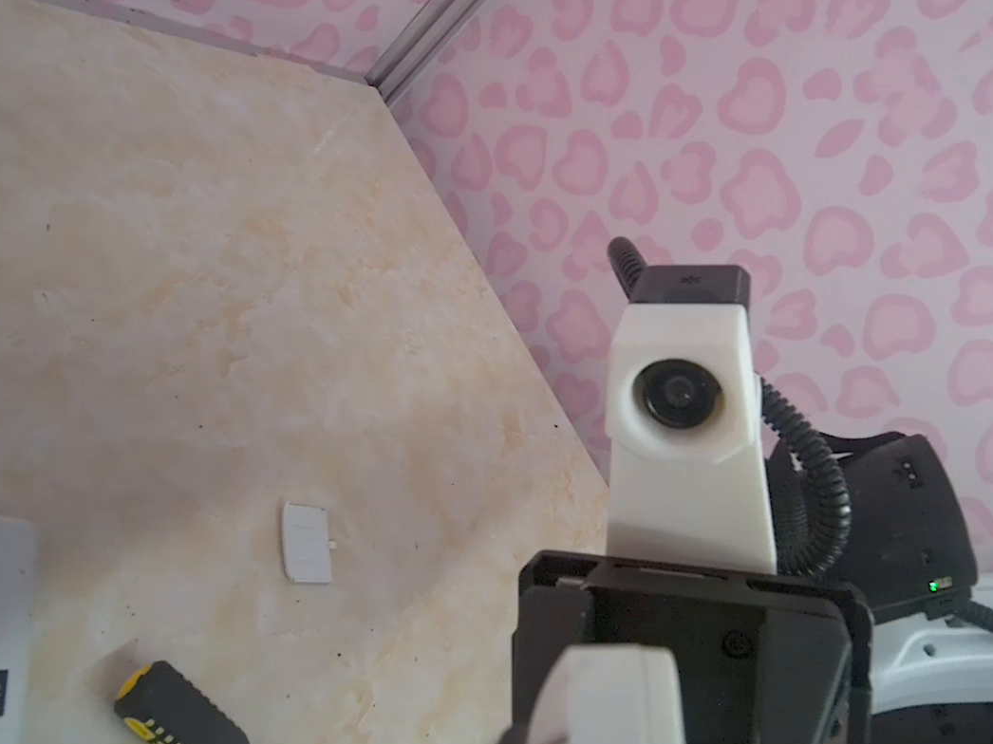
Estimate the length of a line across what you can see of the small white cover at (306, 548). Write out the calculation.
Real span: about 4.9 cm
Edges: (306, 505), (306, 584)
Span in the image = 584 - 505 = 79 px
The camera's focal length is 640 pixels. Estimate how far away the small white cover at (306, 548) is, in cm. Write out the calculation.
Depth = focal length * real span / span in the image = 640 * 4.9 / 79 = 39.7 cm
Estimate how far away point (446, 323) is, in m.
0.66
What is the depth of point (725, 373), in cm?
15.4
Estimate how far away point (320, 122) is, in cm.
64.6
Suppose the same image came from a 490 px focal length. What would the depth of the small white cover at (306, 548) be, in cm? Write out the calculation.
Depth = focal length * real span / span in the image = 490 * 4.9 / 79 = 30.4 cm
